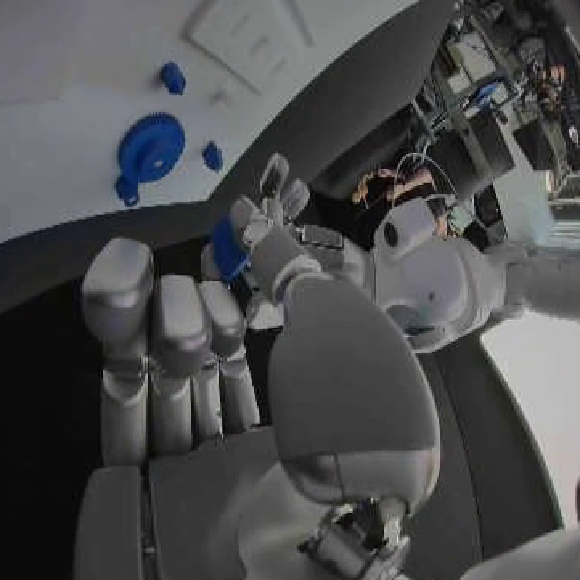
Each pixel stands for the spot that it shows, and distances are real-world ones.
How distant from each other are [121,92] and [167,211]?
195 millimetres

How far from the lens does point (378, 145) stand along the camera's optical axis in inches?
45.53

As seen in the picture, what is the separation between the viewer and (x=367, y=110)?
401 millimetres

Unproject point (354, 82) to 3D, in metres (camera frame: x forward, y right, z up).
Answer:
(0.280, 0.108, 0.258)

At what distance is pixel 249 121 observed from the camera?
8.76 inches

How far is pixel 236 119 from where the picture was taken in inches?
8.07

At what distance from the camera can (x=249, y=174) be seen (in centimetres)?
35.7

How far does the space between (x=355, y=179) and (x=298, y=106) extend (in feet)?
4.227

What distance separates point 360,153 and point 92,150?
136.4 centimetres

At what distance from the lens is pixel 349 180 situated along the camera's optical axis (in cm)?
137.2

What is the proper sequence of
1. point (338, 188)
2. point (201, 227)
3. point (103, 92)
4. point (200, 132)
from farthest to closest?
1. point (338, 188)
2. point (201, 227)
3. point (200, 132)
4. point (103, 92)

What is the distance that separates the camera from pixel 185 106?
14.4 centimetres

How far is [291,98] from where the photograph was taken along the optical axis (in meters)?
0.230

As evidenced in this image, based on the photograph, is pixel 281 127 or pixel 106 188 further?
pixel 281 127

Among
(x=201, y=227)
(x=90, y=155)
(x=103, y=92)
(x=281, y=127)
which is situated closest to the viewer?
(x=103, y=92)

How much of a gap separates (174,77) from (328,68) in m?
0.200

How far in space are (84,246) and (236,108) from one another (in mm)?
217

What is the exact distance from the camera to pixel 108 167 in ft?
0.423

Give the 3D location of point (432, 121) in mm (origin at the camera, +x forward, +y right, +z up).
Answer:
(857, 735, 673)

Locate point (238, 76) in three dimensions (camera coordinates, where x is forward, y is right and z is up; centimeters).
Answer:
(14.9, -3.8, 14.7)

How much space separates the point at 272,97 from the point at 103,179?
18.4 cm

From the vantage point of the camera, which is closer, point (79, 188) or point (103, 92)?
point (103, 92)

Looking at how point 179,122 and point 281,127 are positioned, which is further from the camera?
point 281,127
